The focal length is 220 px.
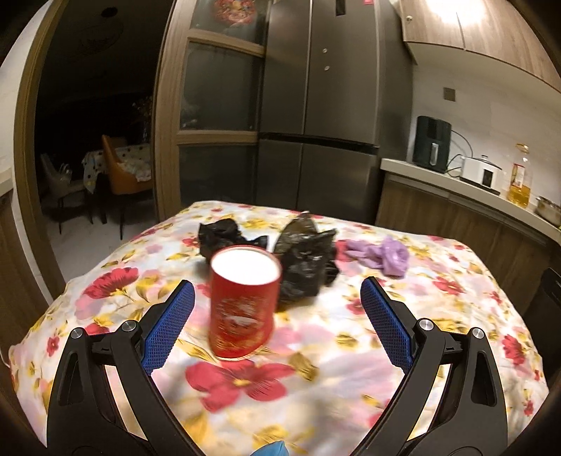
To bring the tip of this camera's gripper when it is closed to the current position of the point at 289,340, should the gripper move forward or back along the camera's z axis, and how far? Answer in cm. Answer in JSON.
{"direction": "forward", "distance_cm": 5.6}

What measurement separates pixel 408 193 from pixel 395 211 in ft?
0.347

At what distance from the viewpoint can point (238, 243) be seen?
263mm

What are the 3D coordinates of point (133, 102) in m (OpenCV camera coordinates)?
(-1.750, -1.465, 1.836)

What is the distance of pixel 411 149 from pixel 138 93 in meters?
3.152

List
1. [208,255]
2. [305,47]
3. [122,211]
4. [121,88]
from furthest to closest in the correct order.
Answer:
[121,88] → [122,211] → [305,47] → [208,255]

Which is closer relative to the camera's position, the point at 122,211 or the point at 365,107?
the point at 365,107

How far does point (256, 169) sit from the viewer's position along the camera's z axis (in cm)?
130.6

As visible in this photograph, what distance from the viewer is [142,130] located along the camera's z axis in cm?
210.7

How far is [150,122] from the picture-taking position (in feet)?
2.862

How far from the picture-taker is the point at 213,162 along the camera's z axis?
1.167 meters

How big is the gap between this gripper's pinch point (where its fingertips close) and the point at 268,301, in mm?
35

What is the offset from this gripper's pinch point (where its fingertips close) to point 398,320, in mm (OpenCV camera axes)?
(49, 4, -60)

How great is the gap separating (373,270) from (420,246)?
0.250 metres

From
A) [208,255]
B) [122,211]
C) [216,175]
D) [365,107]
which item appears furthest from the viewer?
[122,211]

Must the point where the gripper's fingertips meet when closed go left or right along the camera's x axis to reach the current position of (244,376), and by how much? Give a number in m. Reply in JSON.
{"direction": "left", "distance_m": 0.027}

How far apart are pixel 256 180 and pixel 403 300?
1.197 meters

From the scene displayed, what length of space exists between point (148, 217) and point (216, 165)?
1.228 metres

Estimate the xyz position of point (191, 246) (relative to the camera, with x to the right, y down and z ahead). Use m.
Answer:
(-0.139, 0.037, 0.321)

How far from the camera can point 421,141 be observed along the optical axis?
0.929 m

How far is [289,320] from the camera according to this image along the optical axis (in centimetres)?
21.1

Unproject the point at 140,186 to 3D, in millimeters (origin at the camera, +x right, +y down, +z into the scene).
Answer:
(-1110, -295, 1448)

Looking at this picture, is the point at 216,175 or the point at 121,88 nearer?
the point at 216,175

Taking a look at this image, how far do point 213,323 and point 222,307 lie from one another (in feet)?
0.080

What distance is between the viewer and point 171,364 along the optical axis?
0.448 ft

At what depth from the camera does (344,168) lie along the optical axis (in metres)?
0.878
